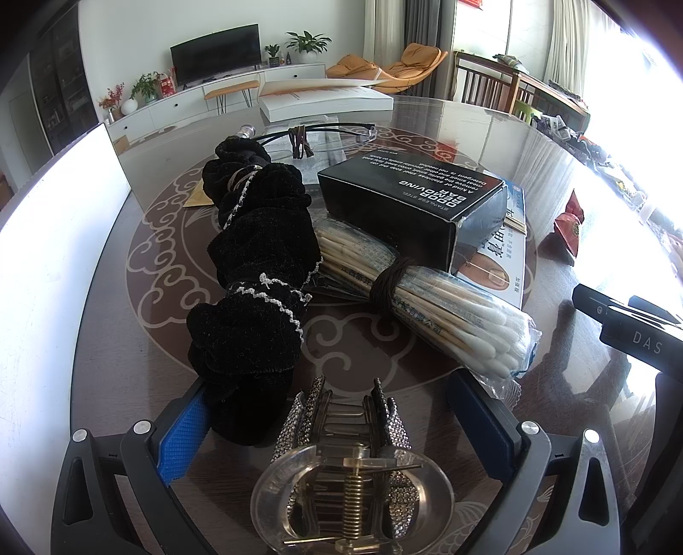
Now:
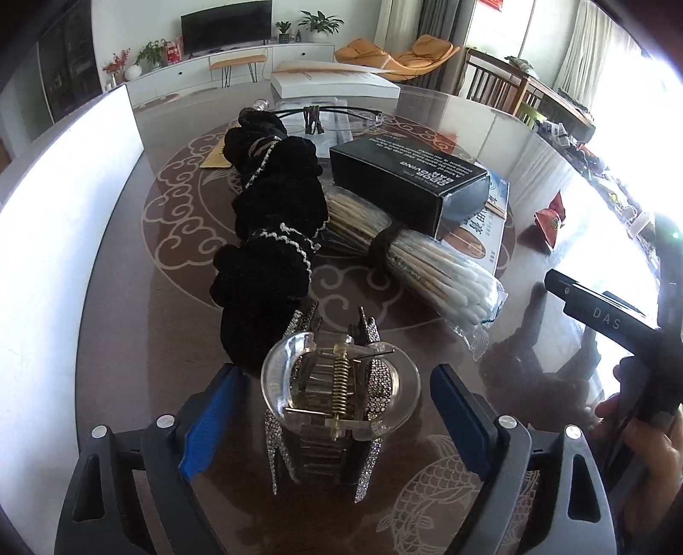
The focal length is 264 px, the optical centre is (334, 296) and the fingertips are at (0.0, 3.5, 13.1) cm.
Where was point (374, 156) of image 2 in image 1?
[369, 178]
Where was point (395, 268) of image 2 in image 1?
[404, 317]
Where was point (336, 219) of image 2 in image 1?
[329, 260]
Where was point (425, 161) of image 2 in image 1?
[429, 177]
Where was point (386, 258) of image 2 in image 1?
[392, 304]
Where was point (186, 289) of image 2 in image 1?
[169, 350]
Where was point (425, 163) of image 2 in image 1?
[430, 179]
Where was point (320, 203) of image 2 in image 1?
[309, 241]
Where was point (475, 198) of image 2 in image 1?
[492, 216]
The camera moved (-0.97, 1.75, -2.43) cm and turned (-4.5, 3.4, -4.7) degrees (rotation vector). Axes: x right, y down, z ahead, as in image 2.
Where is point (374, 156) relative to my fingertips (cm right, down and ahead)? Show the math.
Same point in image 1: (369, 178)
Lens distortion: too large to triangulate
Depth ≈ 15.5 cm
Right of the camera ≈ 2.7 cm
Down from the camera ≈ -9.2 cm
From the fingertips = (right, down, depth) - fingertips = (2.7, -9.2, 15.5) - (0.0, 3.5, 13.1) = (2.7, -12.7, 2.4) cm
Between the fingers? no
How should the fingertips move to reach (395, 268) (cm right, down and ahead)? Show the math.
Same point in image 1: (404, 317)
Lens distortion: small
Corrected for the turn = (404, 317) rotated by (4.5, -3.4, 4.7) degrees = (386, 301)
Parallax in y = 301 - 268 = 33 px
Pixels from centre = 301 - 296 = 5 px
Depth = (focal length × move down - pixels from centre × move ahead) / parallax = (264 × 1.75 - 5 × (-2.43)) / 33 = (462 - (-12.15)) / 33 = 474.15 / 33 = 14.4 cm
Right of the camera = (x - centre x) × depth / focal length = (395 - 334) × 14.4 / 264 = 3.3 cm
Down from the camera = (y - centre y) × depth / focal length = (268 - 296) × 14.4 / 264 = -1.5 cm
From the fingertips = (right, down, depth) - fingertips = (3.3, -1.5, 14.4) - (0.0, 3.5, 13.1) = (3.3, -5.0, 1.3) cm
Between the fingers? no
